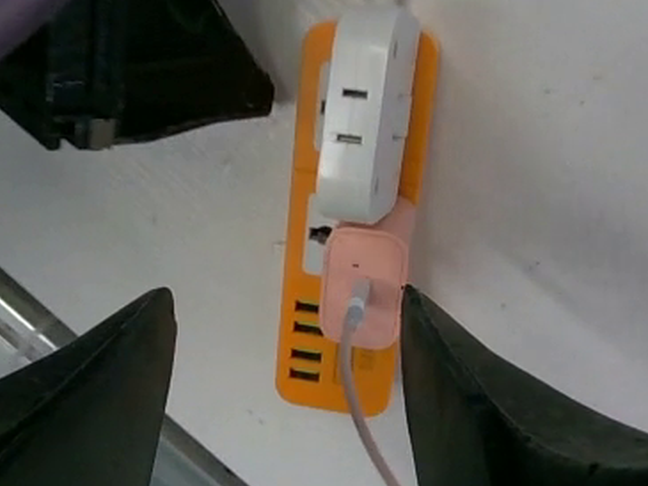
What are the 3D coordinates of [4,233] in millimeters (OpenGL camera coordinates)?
(-153, 5, -330)

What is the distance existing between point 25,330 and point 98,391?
27.5 cm

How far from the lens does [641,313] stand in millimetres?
292

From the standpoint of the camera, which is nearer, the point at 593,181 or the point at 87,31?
the point at 87,31

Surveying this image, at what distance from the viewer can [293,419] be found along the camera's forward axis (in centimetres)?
33.8

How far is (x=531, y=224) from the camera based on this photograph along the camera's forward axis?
0.287 m

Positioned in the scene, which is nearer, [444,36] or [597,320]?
[444,36]

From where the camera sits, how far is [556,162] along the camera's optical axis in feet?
0.910

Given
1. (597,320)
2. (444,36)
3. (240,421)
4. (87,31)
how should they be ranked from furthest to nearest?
1. (240,421)
2. (597,320)
3. (444,36)
4. (87,31)

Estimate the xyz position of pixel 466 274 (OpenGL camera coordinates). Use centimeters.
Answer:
(6.0, -1.3, -29.9)

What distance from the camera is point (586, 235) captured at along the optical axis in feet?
0.935

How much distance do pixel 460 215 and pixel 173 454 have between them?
0.191 metres

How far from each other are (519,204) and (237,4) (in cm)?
14.0

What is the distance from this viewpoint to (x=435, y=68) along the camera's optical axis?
0.872 feet

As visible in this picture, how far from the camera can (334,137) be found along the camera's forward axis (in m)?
0.198

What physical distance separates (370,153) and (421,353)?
91mm

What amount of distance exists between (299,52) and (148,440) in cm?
18.9

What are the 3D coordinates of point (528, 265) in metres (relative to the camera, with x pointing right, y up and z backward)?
(0.085, -0.009, -0.293)

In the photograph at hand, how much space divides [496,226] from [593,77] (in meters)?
0.069

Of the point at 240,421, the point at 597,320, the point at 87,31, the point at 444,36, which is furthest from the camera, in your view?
the point at 240,421

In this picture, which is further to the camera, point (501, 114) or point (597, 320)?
point (597, 320)

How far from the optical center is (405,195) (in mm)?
261

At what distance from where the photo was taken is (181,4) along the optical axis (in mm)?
219
